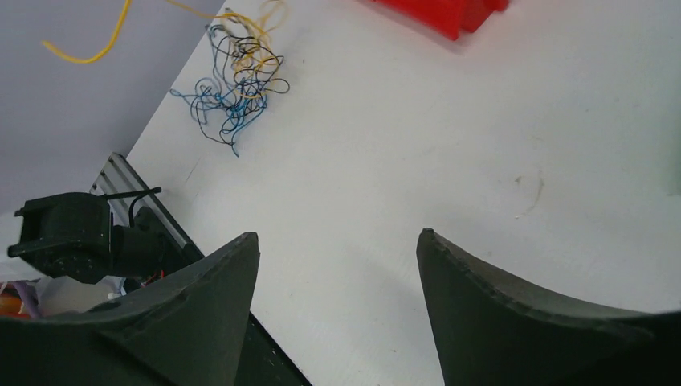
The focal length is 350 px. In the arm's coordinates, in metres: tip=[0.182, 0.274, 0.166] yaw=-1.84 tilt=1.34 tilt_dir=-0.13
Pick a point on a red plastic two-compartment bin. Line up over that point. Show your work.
Red plastic two-compartment bin: pixel (450, 15)
Spot straight below the gripper: (443, 286)
Offset right in the image ≈ 0.048 m
Offset up in the image ≈ 0.218 m
Image right, in the arm's axes = (cos(yaw), sin(yaw)) = (cos(-1.84), sin(-1.84)) = (-0.266, -0.964)
Image up, in the arm's axes = (-sin(yaw), cos(yaw)) = (0.964, -0.266)
Move = offset right * image right + offset up * image up = 0.048 * (-0.266, -0.964) + 0.218 * (0.964, -0.266) = (0.197, -0.104) m
New position = tip + move = (0.182, 0.274) + (0.197, -0.104) = (0.379, 0.170) m
Length of the move = sqrt(0.197^2 + (-0.104)^2) = 0.223 m
Lined up before the move (within 0.02 m)? 0.223 >= 0.02, so no
